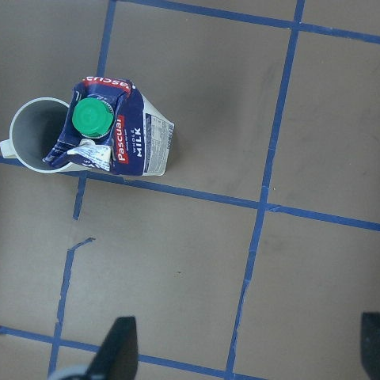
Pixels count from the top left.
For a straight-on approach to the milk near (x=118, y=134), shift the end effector 0.099 meters left and 0.087 meters up.
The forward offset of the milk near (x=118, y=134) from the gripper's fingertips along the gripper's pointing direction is 0.169 meters.
